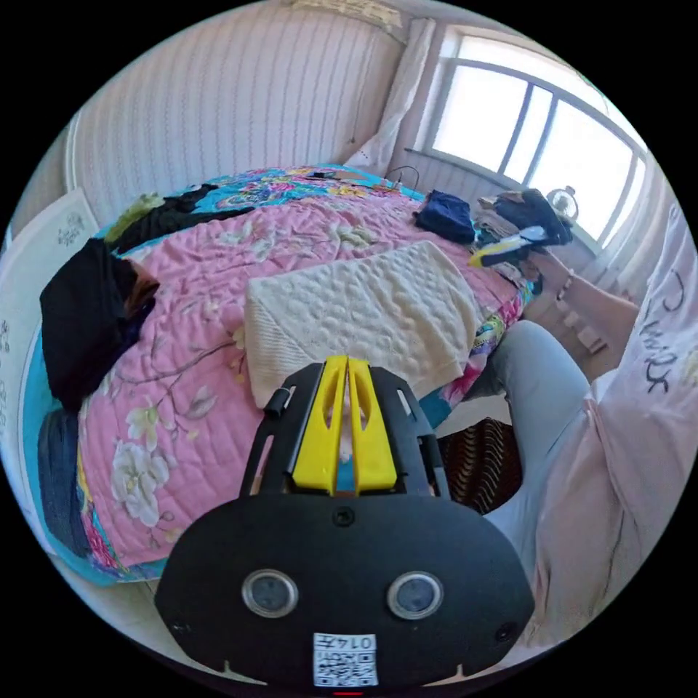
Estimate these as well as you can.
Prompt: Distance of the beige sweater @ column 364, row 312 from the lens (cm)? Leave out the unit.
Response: 34.7

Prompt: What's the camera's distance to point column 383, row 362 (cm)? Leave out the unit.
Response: 31.5

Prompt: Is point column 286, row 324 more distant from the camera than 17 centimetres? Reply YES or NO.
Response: YES

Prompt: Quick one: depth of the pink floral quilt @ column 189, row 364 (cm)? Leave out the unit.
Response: 26.2

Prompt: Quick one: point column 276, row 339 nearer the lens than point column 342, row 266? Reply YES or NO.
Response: YES

